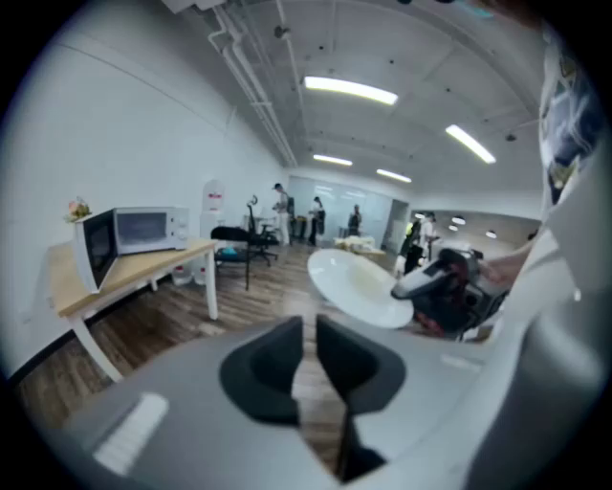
For the plate near (x=356, y=284) versus the point at (x=294, y=262), the deeper object is the point at (x=294, y=262).
For the point at (x=395, y=138) versus the point at (x=223, y=326), the deeper object is the point at (x=395, y=138).
For the point at (x=427, y=165) versus the point at (x=279, y=111), the deeper object is the point at (x=427, y=165).
For the point at (x=307, y=120) versus the point at (x=322, y=147), the deeper object is the point at (x=322, y=147).
Measured in 3D, the distance from the plate near (x=356, y=284) to the point at (x=322, y=147) is 5.6 m.
The actual distance between the point at (x=307, y=120) and the point at (x=427, y=165) is close to 4.3 m.
